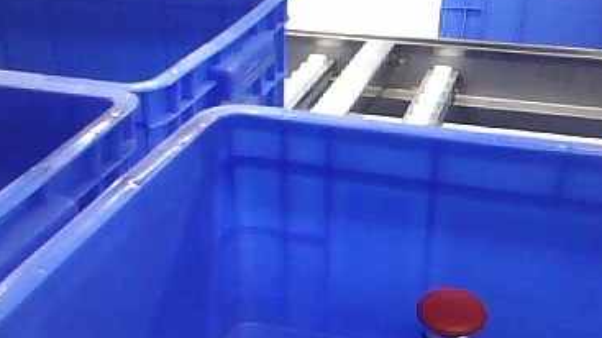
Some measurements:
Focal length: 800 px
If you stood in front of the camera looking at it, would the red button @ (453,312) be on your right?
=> no
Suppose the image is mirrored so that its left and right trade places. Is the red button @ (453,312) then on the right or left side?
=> left
